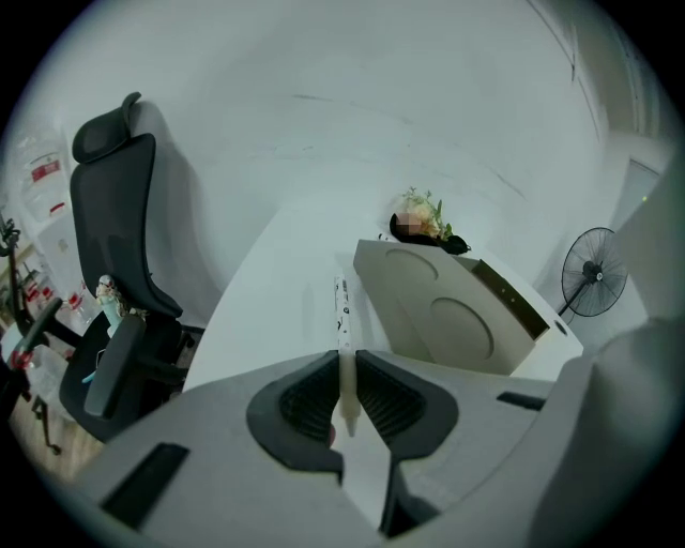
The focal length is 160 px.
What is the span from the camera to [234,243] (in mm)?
486

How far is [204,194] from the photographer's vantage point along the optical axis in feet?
1.23

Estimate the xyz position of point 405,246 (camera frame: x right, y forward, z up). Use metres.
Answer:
(0.104, 0.266, 0.046)

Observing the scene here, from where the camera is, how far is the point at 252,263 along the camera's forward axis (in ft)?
0.78

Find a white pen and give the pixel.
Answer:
[344,320]

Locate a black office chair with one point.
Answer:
(112,257)

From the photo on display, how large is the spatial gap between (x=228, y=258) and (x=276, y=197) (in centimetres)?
29.3

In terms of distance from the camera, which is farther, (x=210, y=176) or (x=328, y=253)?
(x=210, y=176)

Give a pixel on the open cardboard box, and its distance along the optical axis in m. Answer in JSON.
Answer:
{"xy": [451, 311], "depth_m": 0.158}

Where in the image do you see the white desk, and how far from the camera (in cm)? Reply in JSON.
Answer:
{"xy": [279, 288], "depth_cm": 21.2}

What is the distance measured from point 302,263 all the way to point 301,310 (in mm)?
97

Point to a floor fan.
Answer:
[590, 282]

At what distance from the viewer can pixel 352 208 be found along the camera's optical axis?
479mm

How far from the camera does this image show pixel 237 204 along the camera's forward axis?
417 mm

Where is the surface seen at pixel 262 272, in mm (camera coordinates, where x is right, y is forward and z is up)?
(-124, 230, 1)

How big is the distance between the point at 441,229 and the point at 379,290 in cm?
37.7

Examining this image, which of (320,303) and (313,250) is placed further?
(313,250)

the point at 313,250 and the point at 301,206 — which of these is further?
the point at 301,206

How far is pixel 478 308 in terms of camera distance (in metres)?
0.17

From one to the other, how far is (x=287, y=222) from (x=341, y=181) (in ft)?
0.64

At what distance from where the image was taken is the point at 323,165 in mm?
393

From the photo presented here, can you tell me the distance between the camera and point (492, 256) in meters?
0.56
